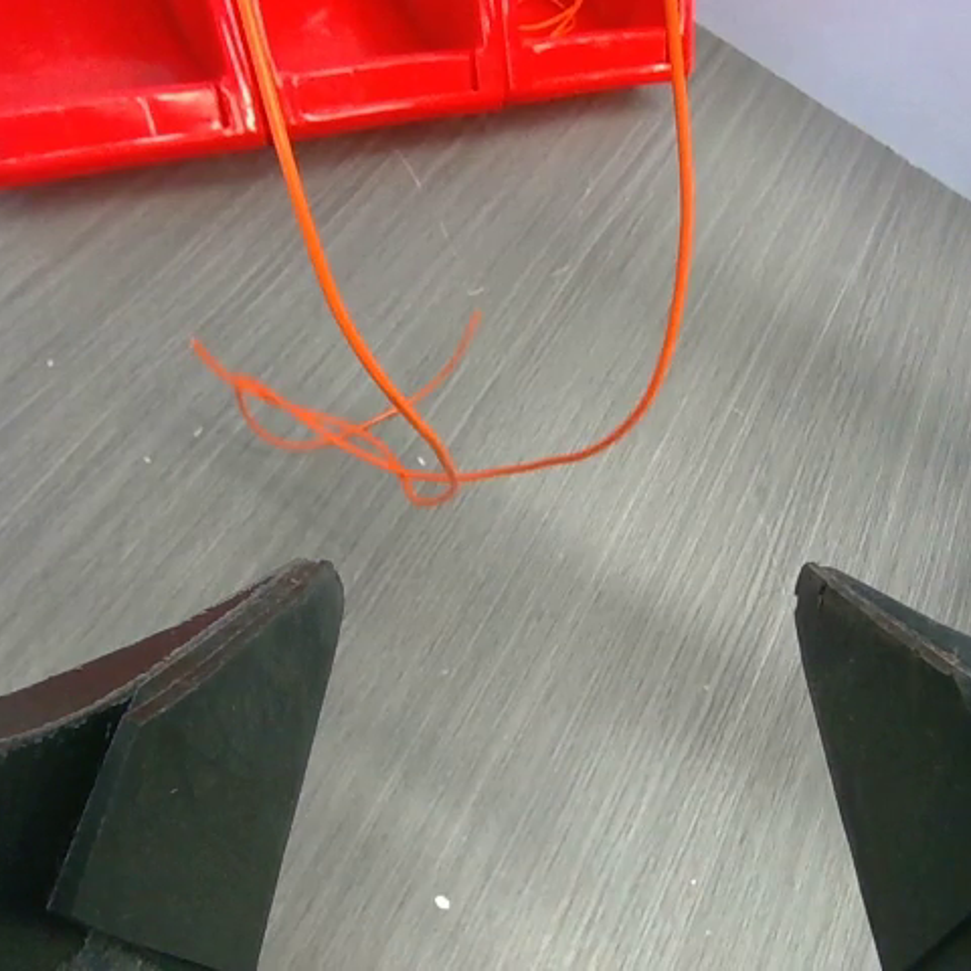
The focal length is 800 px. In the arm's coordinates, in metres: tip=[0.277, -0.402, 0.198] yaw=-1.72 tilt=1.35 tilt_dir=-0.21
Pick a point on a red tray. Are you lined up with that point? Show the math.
Red tray: at (391, 59)
Where the gripper would land, going straight down: (456, 742)
Offset right in the image ≈ -0.057 m
Offset up in the image ≈ 0.297 m
Image right, in the arm's axes = (cos(yaw), sin(yaw)) = (cos(-1.72), sin(-1.72)) = (-0.149, -0.989)
Image up, in the arm's axes = (-sin(yaw), cos(yaw)) = (0.989, -0.149)
Move = offset right · image right + offset up · image up = -0.057 · (-0.149, -0.989) + 0.297 · (0.989, -0.149) = (0.302, 0.012) m
Target = tip + move = (0.277, -0.402) + (0.302, 0.012) = (0.579, -0.390) m
Length of the move = √(0.302² + 0.012²) = 0.302 m
Lined up (within 0.02 m)? 0.302 ≥ 0.02, so no
